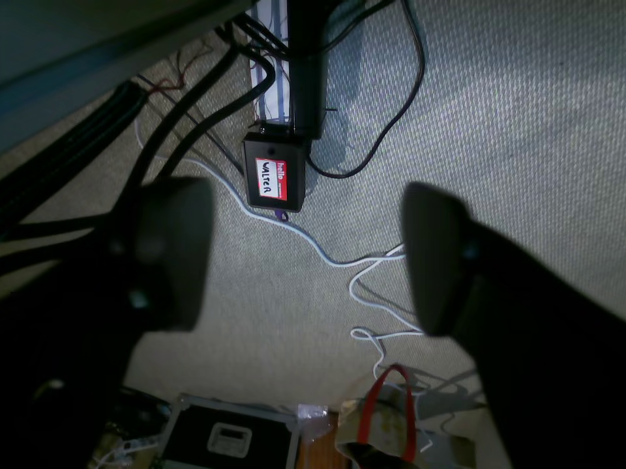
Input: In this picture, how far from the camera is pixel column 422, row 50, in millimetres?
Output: 459
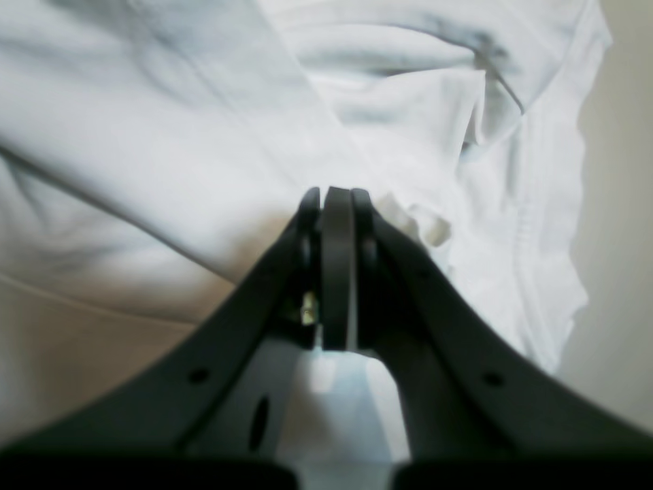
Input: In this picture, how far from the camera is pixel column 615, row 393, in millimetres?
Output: 190
